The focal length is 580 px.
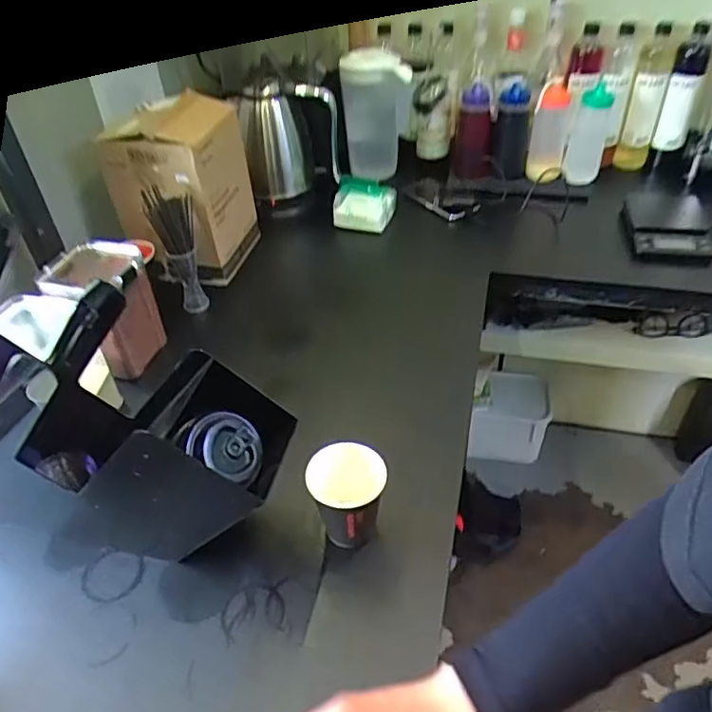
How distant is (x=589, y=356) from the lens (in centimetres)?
120.0

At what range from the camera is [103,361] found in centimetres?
74.5

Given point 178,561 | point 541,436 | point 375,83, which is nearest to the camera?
point 178,561

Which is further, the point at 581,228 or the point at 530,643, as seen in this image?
the point at 581,228

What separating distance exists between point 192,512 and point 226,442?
0.258 ft

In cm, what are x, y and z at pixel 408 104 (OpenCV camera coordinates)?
(9.5, -45.3, 105.5)

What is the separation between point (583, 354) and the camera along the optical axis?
1202mm

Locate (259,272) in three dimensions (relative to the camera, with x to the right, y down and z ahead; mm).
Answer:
(-202, -174, 1226)

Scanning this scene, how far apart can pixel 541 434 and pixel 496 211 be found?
2.857ft

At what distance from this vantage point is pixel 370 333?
1.316 metres

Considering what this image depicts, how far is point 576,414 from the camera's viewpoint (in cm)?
186.1

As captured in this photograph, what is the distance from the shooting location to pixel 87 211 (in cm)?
93.2

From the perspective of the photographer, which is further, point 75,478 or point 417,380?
point 417,380

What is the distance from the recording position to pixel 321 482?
22.48 inches

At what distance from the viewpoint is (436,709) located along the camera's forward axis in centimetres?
36.5

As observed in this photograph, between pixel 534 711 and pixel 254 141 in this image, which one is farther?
pixel 254 141

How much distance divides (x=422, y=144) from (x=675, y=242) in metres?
0.516

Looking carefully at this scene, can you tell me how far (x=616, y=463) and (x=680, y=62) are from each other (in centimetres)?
113.2

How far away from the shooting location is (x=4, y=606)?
1.972 ft

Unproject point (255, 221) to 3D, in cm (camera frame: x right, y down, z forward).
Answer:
(-17.6, -23.6, 102.8)

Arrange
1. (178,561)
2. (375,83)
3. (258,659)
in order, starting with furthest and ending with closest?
(375,83)
(178,561)
(258,659)

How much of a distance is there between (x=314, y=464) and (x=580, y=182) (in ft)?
2.981

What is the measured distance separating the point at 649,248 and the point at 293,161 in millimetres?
661
